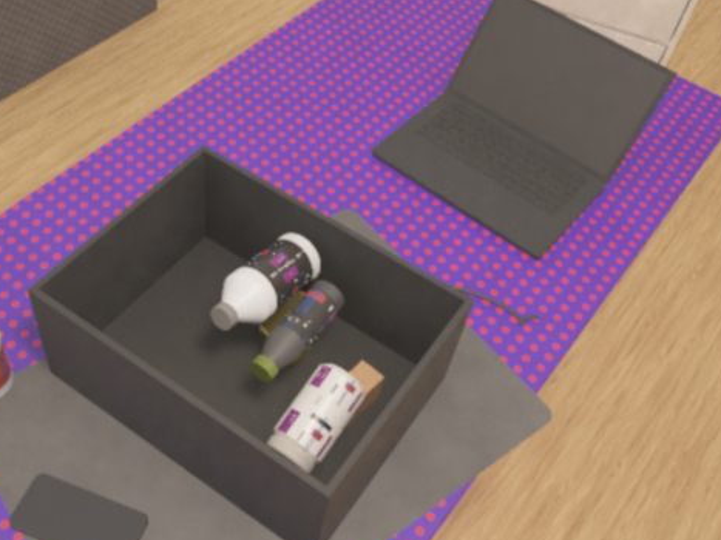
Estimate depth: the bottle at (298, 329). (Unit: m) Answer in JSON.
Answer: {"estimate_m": 1.00}
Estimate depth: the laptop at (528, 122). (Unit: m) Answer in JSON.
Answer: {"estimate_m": 1.43}
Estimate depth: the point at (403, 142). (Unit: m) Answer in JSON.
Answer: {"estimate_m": 1.39}
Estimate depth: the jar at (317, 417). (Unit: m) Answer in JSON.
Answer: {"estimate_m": 0.96}
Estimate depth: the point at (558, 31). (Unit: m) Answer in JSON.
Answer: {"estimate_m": 1.39}
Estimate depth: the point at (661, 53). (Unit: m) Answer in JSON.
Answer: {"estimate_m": 1.98}
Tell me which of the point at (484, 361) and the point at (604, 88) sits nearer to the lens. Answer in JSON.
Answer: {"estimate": "point at (484, 361)"}
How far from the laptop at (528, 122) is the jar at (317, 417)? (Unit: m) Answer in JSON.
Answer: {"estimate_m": 0.70}
